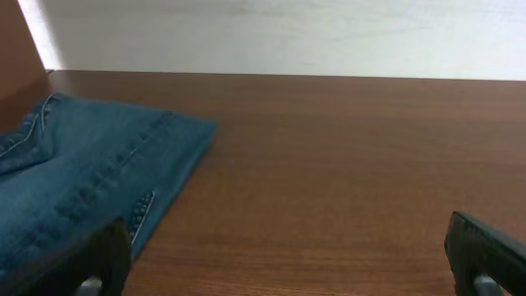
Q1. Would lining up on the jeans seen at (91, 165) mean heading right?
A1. No

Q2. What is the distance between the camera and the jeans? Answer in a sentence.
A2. The z-distance from the camera to the jeans is 12.7 in.

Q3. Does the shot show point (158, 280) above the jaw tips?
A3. No.

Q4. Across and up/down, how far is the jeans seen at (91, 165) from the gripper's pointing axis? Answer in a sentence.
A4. In gripper coordinates, pointing the fingers straight at the jeans seen at (91, 165) calls for a shift of 7.8 in to the left and 4.5 in down.

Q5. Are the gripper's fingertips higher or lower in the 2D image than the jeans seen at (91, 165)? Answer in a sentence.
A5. The gripper's fingertips are lower in the 2D image.

